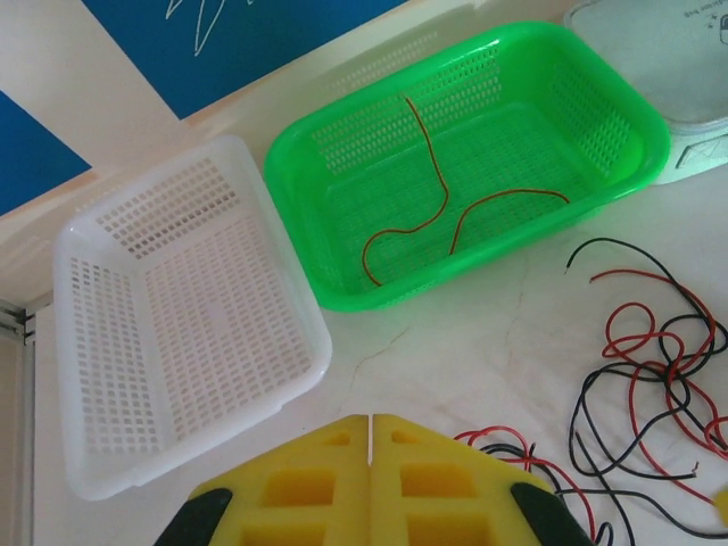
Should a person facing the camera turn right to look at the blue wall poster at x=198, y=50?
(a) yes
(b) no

a

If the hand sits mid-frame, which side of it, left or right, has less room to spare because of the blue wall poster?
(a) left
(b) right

a

